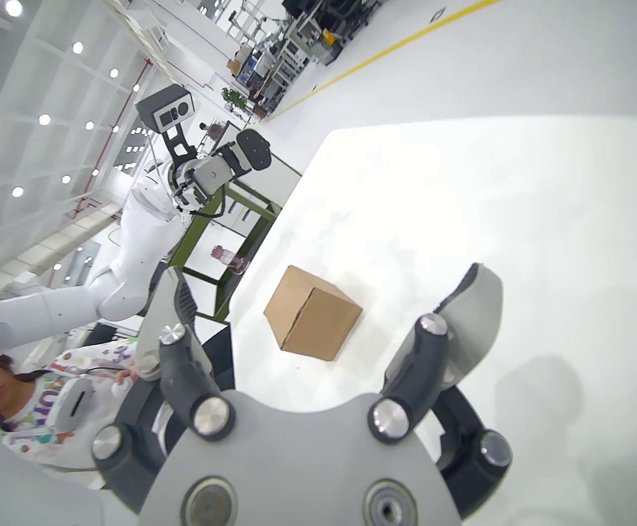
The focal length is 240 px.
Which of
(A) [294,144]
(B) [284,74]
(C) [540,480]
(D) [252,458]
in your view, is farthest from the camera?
(B) [284,74]

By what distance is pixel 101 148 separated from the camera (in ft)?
17.61

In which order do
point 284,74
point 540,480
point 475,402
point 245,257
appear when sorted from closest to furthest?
point 540,480 < point 475,402 < point 245,257 < point 284,74

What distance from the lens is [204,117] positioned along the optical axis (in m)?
5.35

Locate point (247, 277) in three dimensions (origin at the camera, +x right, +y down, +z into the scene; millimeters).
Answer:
(-192, 81, 692)

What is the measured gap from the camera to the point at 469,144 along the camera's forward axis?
10.79 inches

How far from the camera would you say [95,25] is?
11.589 feet

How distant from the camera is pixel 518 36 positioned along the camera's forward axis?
1.00 metres

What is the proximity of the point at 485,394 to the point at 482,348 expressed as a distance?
0.482 ft

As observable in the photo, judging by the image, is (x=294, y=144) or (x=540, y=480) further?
(x=294, y=144)

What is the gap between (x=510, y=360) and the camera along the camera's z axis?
165 millimetres

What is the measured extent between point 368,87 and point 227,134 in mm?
1385

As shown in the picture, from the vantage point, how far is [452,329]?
7.7 cm

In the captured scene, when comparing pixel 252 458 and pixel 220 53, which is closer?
pixel 252 458

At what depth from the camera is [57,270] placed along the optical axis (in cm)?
442.8

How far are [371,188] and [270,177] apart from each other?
4.371ft

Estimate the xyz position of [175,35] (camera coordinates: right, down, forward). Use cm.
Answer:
(-253.9, -399.8, 408.6)

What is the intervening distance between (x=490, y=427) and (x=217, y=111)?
261.84 inches

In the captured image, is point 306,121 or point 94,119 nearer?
point 306,121

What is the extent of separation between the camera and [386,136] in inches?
16.69

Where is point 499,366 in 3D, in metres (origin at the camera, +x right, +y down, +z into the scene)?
(0.144, 0.089, 0.169)

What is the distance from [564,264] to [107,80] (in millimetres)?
7128

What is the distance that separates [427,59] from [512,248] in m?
1.97
